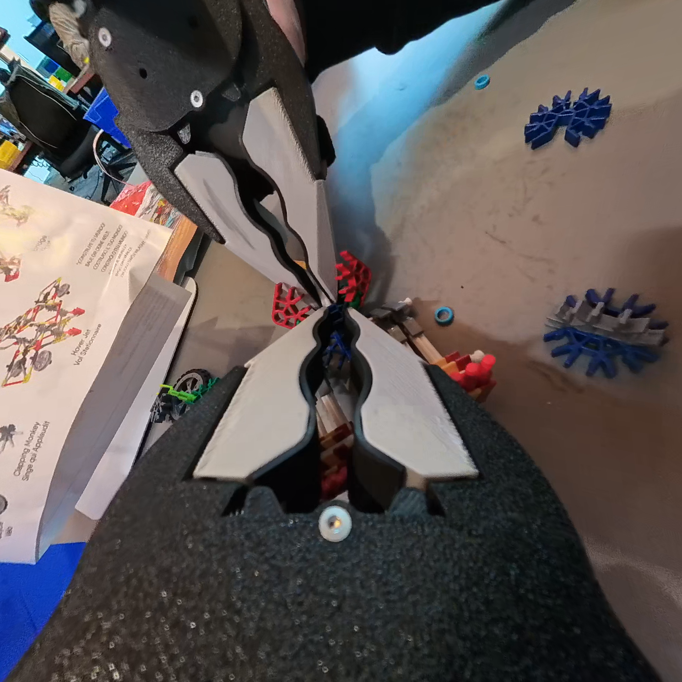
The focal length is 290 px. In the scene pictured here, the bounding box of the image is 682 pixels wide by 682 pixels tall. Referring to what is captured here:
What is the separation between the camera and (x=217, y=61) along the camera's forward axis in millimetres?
119

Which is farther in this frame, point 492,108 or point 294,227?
point 492,108

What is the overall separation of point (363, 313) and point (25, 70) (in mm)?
4077

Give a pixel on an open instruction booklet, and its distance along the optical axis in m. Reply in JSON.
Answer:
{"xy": [74, 332], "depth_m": 0.139}

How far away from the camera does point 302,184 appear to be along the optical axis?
5.39 inches

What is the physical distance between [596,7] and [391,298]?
0.224 m

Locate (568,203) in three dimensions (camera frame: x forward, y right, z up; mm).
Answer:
(147, 117, 70)

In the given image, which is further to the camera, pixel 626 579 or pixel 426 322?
pixel 426 322

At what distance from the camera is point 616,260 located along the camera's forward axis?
0.421 feet

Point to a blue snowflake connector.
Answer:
[336,341]

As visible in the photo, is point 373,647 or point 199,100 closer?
point 373,647

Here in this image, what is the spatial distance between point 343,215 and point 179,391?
192 mm

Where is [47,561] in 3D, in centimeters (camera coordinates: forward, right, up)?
(19.1, -19.6, -14.7)

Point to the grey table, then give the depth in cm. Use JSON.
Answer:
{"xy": [517, 239], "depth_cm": 15.3}

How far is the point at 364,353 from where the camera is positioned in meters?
0.101

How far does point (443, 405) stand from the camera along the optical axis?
80mm

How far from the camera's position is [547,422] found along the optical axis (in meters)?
0.119

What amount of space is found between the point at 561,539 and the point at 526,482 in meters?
0.011

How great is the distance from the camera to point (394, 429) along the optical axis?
73 mm

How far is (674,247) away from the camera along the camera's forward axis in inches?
4.72
